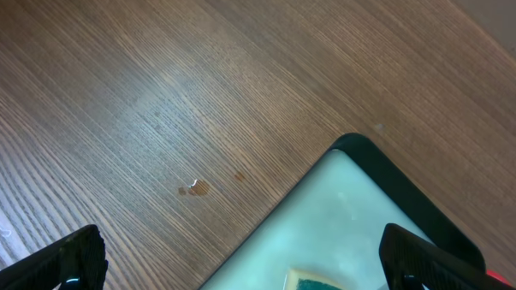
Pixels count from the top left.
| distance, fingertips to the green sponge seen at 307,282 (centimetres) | 17.9 |
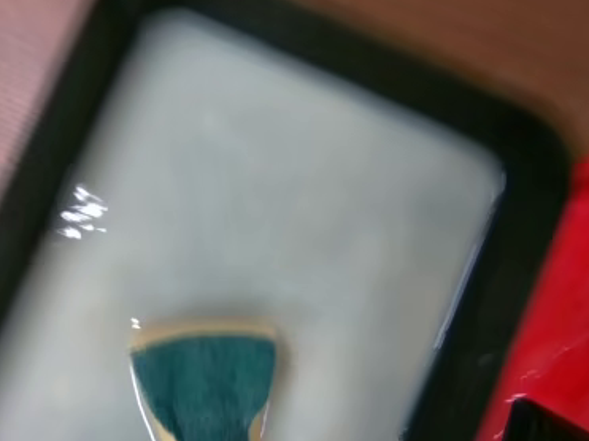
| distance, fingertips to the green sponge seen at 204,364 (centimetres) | 8.9 |
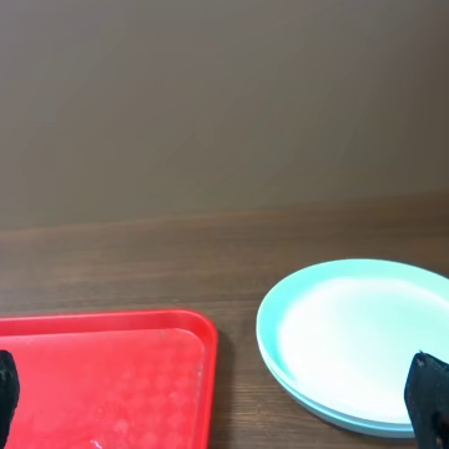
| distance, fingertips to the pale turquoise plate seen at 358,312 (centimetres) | 30.0 |
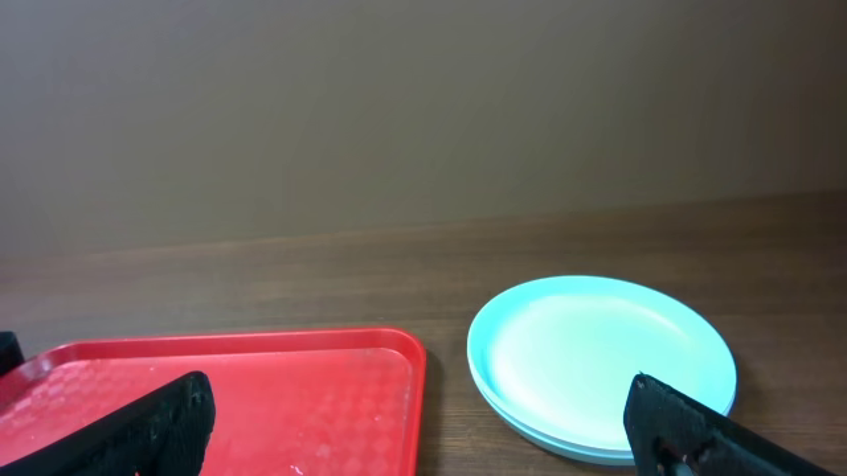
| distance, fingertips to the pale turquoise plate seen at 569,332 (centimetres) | 29.8 |
